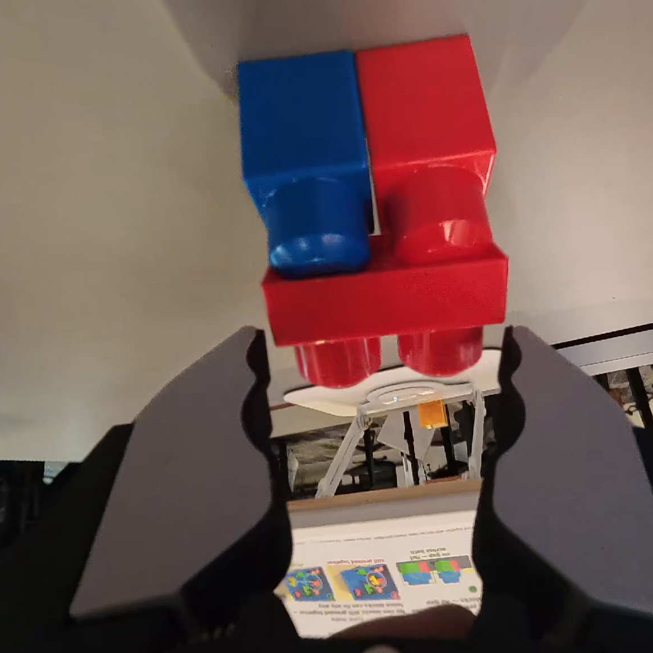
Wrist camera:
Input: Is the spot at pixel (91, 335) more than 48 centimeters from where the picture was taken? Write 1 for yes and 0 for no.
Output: 0
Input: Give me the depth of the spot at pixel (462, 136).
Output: 11.3 centimeters
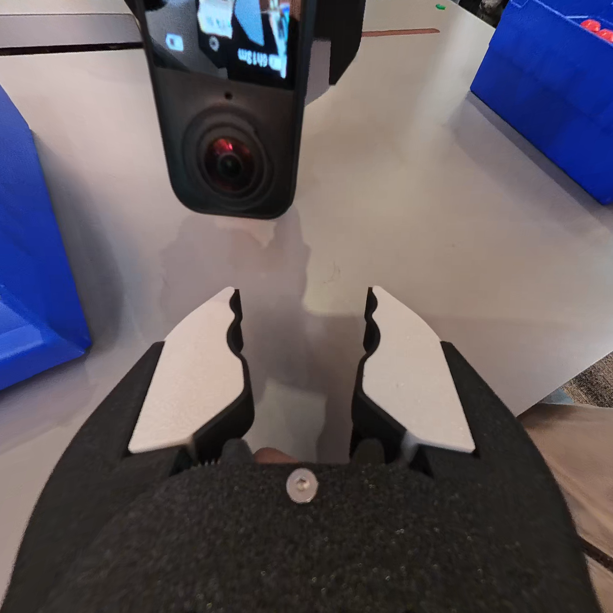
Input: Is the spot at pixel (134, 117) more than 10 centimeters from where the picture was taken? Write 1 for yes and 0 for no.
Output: 1
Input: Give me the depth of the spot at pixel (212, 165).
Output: 8.4 centimeters
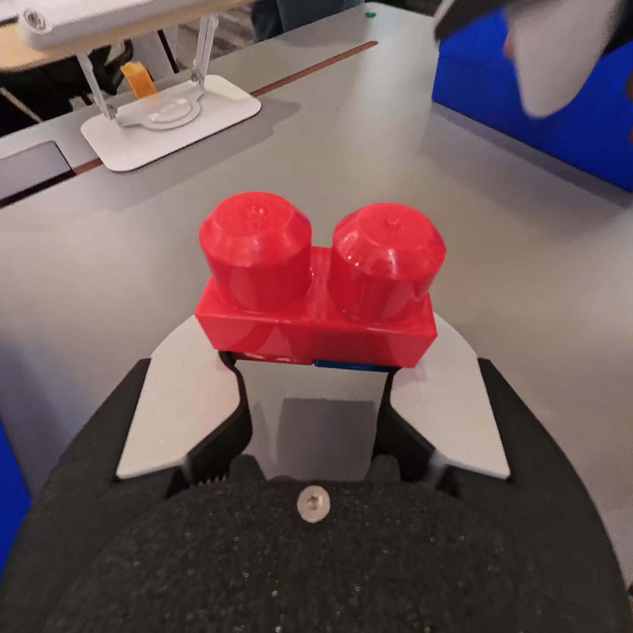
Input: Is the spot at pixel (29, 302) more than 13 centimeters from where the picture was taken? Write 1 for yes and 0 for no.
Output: 1
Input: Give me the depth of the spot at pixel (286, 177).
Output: 31.5 centimeters
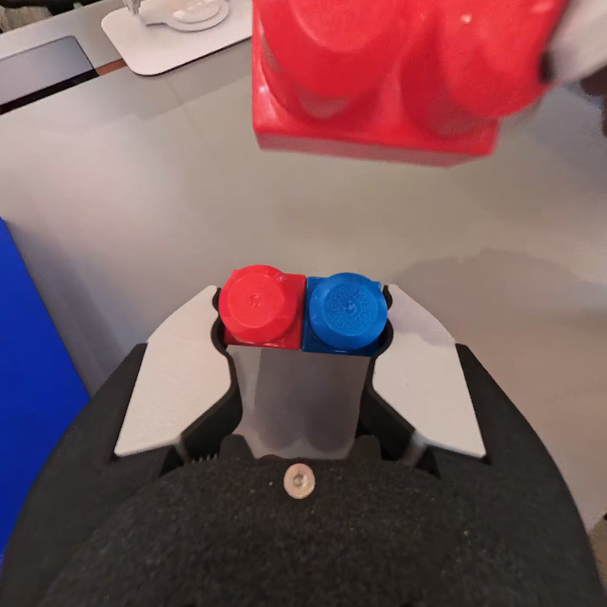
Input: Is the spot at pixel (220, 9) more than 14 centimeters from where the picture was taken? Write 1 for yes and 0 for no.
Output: 1
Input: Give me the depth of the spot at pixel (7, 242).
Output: 21.1 centimeters
